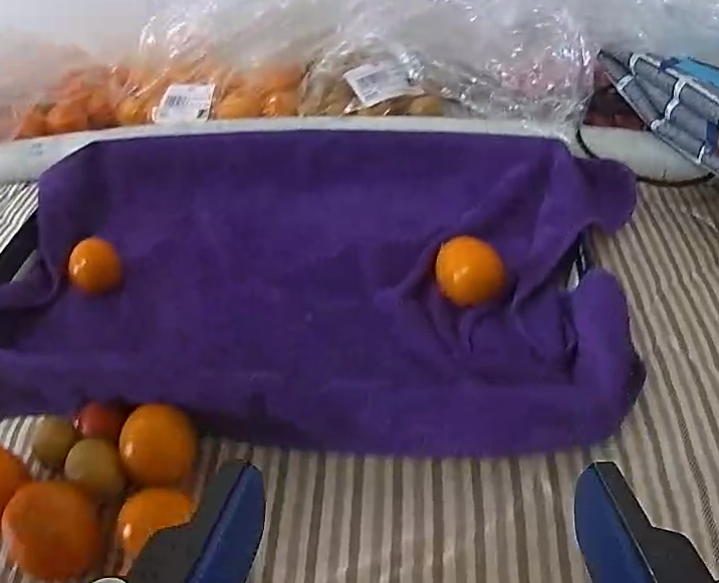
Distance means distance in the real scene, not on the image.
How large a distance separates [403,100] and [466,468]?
0.285 m

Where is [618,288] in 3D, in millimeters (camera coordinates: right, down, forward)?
(115, -2, 260)

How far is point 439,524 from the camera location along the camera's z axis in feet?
0.729

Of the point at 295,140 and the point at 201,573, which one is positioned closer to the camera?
the point at 201,573

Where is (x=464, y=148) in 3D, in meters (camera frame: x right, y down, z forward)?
(0.064, -0.089, 0.371)

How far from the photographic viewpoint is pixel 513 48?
397mm

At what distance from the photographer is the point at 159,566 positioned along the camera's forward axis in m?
0.082

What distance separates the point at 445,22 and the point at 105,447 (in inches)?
14.21

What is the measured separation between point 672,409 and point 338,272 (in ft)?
0.580

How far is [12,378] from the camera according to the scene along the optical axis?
260mm

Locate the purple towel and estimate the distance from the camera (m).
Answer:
(288, 334), 0.292 m

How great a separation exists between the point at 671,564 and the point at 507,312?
217mm

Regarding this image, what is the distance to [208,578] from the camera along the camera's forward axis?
0.083 meters

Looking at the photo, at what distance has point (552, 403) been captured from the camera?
0.219 metres

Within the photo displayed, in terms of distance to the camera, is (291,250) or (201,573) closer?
(201,573)

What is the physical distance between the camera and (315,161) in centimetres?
38.9

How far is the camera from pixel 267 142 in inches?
15.44

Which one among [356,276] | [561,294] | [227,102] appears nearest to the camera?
[561,294]
